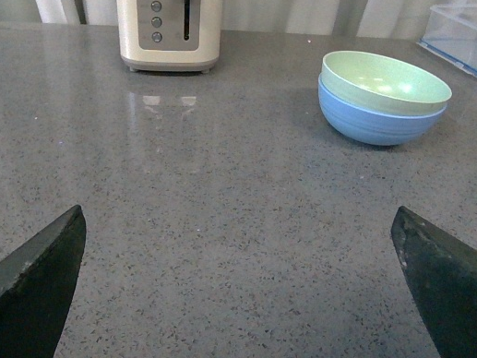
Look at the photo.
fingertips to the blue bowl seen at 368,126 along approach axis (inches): 10.3
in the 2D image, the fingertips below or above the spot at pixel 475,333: above
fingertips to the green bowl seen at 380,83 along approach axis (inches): 14.3
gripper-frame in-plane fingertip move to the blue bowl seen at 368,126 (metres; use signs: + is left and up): (-0.167, -0.108)
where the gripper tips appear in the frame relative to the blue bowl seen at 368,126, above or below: below
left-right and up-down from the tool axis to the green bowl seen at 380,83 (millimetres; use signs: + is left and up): (-221, -99)
